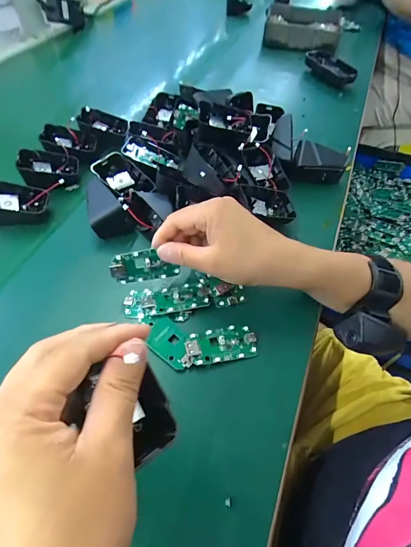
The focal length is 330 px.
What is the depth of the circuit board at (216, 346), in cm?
28.8
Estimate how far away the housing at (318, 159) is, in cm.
41.7
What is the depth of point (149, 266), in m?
0.300
